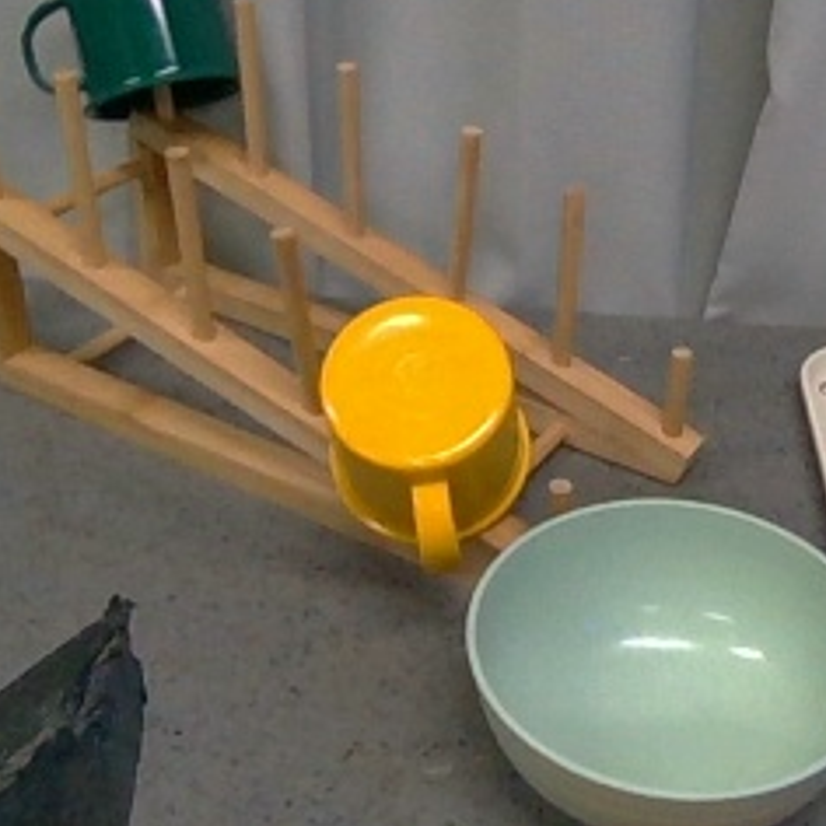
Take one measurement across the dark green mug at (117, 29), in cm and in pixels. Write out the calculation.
True size ≈ 10.4 cm
Opposite edges: (21, 43), (229, 14)
Size in pixels = √((229 - 21)² + (43 - 14)²) = 210 px
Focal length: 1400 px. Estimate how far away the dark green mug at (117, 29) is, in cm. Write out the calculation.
Depth = focal length × true size / size in pixels = 1400 × 10.4 / 210 = 69.3 cm
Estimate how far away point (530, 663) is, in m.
0.48
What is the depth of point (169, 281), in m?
0.70
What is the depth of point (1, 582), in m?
0.54
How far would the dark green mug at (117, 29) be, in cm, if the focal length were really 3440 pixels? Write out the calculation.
Depth = focal length × true size / size in pixels = 3440 × 10.4 / 210 = 170.4 cm
